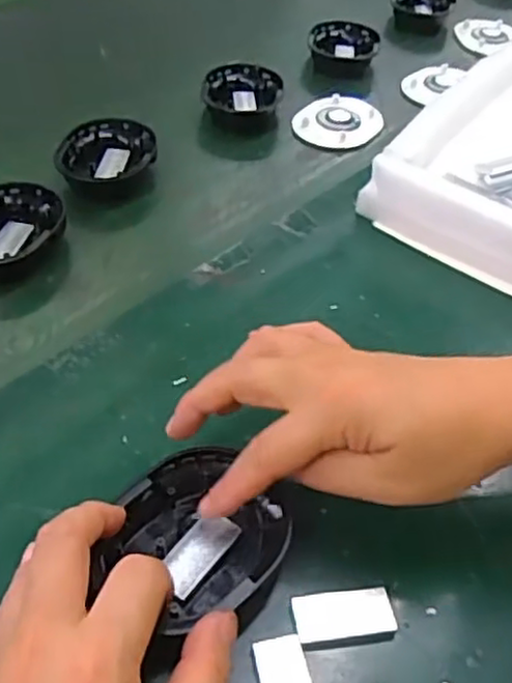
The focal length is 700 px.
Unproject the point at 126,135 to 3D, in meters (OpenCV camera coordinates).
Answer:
(-0.106, -0.170, 0.566)

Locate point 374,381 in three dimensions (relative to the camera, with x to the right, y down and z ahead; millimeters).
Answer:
(50, 17, 297)

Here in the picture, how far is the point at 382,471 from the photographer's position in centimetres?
29.1

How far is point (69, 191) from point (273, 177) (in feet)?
0.522

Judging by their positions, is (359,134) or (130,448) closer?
(130,448)

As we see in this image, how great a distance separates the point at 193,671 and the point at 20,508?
0.415 feet

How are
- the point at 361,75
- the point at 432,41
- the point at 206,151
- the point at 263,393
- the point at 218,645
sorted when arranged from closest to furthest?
the point at 218,645, the point at 263,393, the point at 206,151, the point at 361,75, the point at 432,41

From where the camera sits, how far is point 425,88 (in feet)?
2.191

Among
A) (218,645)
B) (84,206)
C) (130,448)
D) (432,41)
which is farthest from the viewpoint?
(432,41)

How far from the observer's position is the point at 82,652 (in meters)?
0.232

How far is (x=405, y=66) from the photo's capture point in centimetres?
69.5

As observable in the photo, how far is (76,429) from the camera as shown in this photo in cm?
37.0

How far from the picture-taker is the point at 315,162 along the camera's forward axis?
0.575 m

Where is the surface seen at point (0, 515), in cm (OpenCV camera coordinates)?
(-12.2, 8.3, 33.4)

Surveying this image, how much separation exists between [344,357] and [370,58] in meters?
0.469

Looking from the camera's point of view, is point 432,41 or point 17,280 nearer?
point 17,280

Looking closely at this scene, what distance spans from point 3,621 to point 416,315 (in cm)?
29.8

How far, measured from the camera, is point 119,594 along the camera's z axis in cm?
25.0

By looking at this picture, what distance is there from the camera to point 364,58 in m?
0.675

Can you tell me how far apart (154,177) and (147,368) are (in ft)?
0.664

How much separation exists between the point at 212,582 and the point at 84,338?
169 mm

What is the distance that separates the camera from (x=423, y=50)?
737mm
